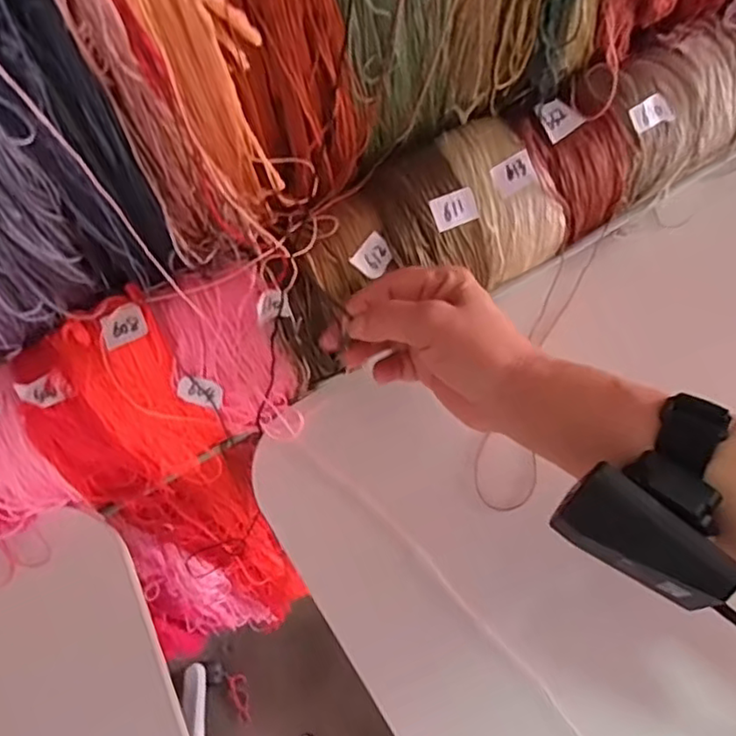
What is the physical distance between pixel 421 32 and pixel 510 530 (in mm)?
263

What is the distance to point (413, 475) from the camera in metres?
0.38

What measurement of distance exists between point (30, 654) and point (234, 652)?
0.93 metres

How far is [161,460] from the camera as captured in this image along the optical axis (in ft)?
1.23

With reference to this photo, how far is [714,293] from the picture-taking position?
0.83 metres

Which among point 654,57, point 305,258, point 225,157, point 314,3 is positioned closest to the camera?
point 314,3

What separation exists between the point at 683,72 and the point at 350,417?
28.3cm

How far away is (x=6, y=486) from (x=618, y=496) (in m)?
0.31

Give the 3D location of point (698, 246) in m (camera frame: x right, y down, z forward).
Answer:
(0.408, -0.143, 0.817)

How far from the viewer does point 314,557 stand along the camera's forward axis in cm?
36.2

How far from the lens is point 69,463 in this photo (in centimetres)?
35.8

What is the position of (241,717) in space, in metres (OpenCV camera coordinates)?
(-0.234, 0.650, 1.133)

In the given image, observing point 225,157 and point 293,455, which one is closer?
point 225,157

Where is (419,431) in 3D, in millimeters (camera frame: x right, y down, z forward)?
(31, 42, 393)

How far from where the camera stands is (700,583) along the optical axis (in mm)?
249

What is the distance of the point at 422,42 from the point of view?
0.34 meters

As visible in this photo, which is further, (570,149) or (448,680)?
(570,149)

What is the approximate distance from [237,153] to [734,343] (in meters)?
0.75

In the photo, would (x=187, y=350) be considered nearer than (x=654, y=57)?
Yes

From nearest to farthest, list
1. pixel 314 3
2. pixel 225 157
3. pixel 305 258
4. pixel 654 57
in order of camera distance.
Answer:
1. pixel 314 3
2. pixel 225 157
3. pixel 305 258
4. pixel 654 57

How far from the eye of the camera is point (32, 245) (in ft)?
0.99

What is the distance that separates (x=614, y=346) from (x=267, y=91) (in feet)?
2.55

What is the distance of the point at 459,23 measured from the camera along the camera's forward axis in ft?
1.09
